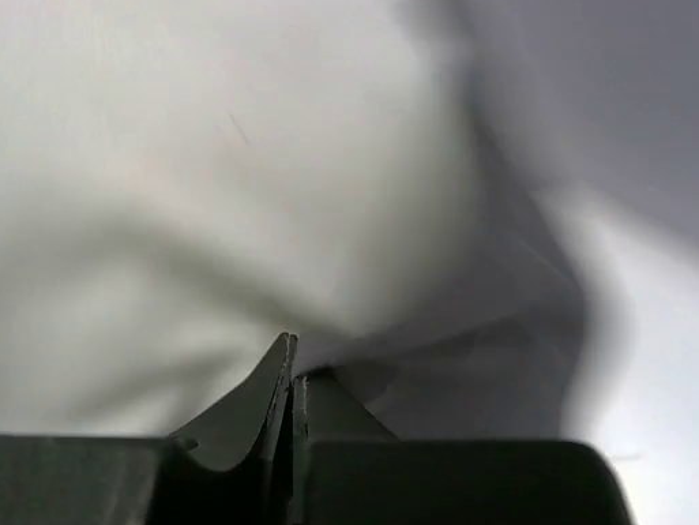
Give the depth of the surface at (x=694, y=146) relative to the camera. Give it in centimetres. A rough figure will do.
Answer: 46 cm
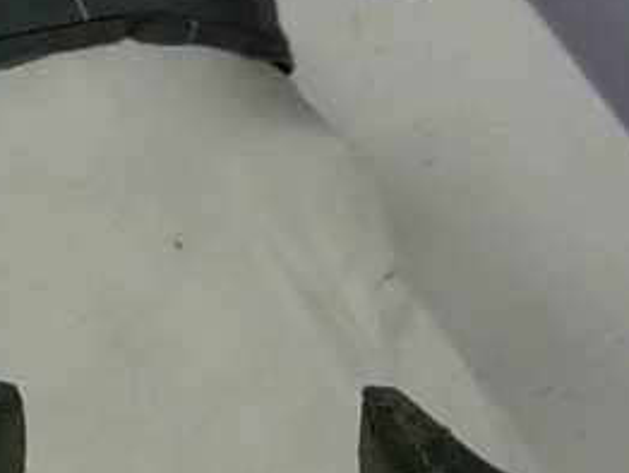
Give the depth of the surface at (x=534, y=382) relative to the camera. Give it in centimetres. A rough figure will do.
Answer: 58 cm
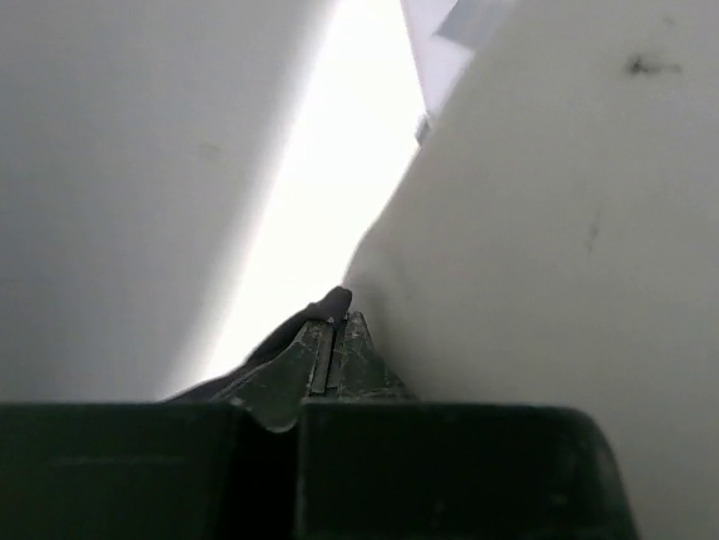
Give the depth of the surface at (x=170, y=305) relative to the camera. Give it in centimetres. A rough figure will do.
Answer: 26 cm
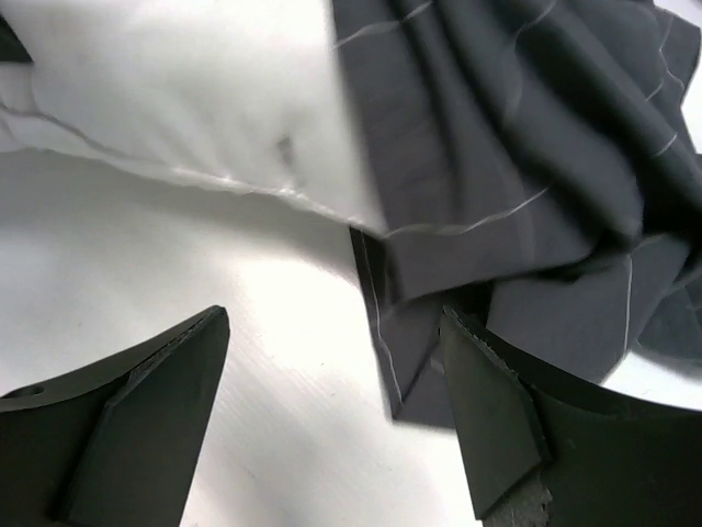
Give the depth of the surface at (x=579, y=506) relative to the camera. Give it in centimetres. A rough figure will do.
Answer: 7 cm
